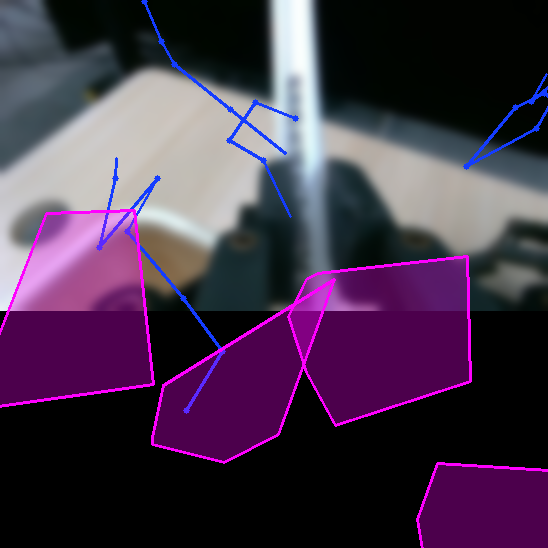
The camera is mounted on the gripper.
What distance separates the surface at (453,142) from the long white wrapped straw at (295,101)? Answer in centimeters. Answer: 141
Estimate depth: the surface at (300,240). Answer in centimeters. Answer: 9
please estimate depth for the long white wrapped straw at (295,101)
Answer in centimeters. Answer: 11
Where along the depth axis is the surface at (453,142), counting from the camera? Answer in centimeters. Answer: 133
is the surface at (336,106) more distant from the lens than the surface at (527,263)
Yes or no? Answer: Yes.
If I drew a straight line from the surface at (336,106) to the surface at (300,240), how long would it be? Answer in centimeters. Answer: 141
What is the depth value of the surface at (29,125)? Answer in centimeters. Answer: 138
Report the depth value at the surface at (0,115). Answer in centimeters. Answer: 141
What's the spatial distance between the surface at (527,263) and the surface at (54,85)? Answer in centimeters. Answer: 182
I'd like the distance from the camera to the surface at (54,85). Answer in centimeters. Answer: 156
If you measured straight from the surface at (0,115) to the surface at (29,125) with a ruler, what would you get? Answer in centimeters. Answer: 15
